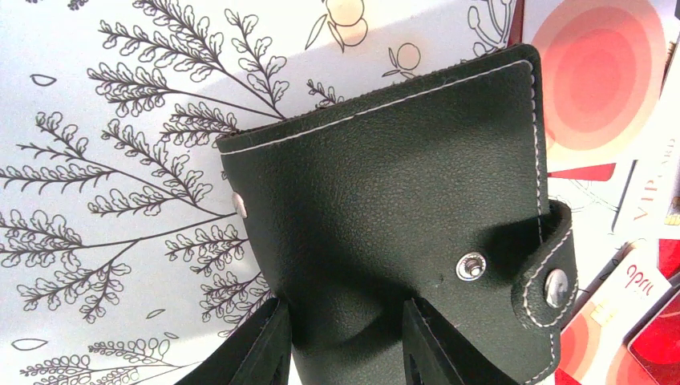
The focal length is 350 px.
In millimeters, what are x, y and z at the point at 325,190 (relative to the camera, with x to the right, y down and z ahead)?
(-3, 0, 78)

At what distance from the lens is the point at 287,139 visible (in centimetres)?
7.4

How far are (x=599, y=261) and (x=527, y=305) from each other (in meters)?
0.068

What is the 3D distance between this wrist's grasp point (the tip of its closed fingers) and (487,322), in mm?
40

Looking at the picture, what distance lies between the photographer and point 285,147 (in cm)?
7.4

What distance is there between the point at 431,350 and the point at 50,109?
93 mm

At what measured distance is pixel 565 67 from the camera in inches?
4.05

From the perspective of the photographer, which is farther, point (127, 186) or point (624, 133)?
point (624, 133)

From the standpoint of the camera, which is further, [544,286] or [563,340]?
[563,340]

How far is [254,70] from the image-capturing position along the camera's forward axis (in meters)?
0.082

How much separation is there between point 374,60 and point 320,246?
0.049m

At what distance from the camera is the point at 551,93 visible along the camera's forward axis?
0.341 ft

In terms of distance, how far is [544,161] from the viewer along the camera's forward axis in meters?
0.089

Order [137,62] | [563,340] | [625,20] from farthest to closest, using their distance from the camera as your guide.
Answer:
[563,340]
[625,20]
[137,62]

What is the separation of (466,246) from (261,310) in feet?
0.176

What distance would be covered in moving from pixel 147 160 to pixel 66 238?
2.7 cm

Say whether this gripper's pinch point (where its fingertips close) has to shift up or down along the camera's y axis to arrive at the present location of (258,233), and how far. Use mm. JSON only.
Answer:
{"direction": "up", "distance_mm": 25}

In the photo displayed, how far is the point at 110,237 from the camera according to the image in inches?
3.30

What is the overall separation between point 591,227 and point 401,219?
0.086 m

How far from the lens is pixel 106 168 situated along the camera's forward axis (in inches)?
3.14

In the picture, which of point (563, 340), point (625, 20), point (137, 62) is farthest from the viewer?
point (563, 340)

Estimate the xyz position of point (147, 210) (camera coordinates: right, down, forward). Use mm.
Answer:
(-48, 5, 84)

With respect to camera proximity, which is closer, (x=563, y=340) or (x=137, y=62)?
(x=137, y=62)

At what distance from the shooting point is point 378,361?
0.094 m

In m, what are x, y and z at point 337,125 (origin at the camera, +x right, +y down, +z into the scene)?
(-0.001, -0.014, 0.075)

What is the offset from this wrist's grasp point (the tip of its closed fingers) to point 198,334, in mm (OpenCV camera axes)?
(-42, 5, 1)

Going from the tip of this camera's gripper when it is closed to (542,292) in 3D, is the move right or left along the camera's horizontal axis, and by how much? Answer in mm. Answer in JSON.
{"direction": "right", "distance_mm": 49}
